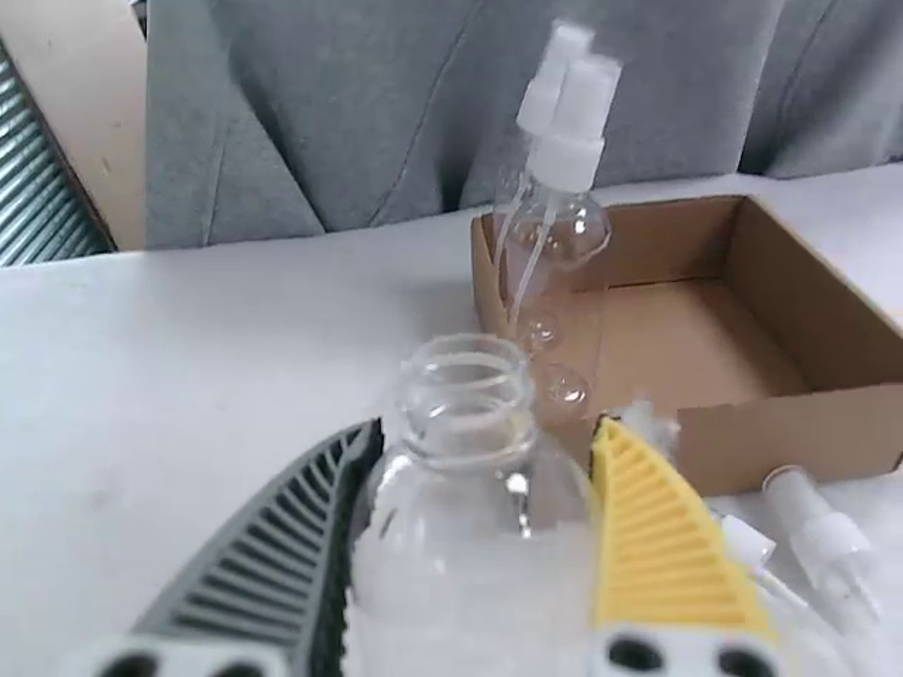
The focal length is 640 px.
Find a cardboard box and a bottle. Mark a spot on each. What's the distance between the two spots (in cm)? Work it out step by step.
Cardboard box: at (725, 323), depth ≈ 34.3 cm
Bottle: at (474, 525), depth ≈ 9.3 cm
Offset in the image plane ≈ 14.8 cm
Depth offset = 34.3 - 9.3 = 25.0 cm
Straight-line distance = √(offset in the image plane² + depth offset²) = √(14.8² + 25.0²) = 29.1 cm
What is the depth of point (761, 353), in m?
0.323
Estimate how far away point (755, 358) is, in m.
0.319
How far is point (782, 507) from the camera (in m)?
0.239
